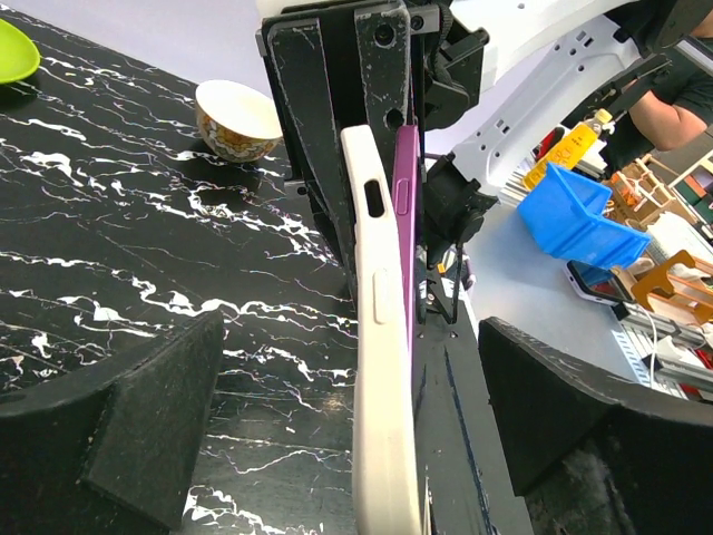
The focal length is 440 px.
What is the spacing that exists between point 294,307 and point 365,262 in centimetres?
34.9

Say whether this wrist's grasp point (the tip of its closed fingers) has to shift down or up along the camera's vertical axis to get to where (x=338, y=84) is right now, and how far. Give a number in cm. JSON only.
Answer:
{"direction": "up", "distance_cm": 10.1}

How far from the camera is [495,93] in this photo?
80.6cm

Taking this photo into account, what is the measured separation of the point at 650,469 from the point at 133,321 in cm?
37.8

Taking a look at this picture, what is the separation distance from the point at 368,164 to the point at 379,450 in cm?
9.6

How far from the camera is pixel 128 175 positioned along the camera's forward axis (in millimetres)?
463

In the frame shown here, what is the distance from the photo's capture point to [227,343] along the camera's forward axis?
0.39 meters

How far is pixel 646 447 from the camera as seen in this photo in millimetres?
66

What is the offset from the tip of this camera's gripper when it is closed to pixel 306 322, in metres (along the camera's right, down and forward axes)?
(-0.051, 0.034, 0.302)

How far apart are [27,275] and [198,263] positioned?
139 mm

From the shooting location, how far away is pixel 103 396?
78mm

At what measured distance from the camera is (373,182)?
0.475 feet

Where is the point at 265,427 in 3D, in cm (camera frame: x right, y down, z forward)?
(-7.7, 12.9, 35.9)

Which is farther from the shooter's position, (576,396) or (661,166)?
(661,166)

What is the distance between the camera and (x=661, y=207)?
10.496 feet

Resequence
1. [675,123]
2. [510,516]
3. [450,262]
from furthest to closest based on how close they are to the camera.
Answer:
1. [675,123]
2. [450,262]
3. [510,516]

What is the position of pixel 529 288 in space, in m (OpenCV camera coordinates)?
(0.288, 0.028, 0.727)

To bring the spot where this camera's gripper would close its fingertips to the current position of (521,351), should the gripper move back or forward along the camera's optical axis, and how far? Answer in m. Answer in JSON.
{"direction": "back", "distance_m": 0.035}

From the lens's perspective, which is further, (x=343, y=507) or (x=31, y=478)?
(x=343, y=507)

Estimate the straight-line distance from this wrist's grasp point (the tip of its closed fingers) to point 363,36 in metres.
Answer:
0.11

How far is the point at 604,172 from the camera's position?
4.609ft

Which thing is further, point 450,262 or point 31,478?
point 450,262

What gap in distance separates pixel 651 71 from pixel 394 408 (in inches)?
59.02

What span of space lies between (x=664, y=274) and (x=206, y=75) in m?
2.50

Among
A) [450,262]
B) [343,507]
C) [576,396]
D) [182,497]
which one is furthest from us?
[450,262]

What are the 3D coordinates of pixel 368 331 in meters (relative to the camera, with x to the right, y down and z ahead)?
(0.002, 0.014, 0.103)

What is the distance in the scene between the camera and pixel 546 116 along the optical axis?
443 mm
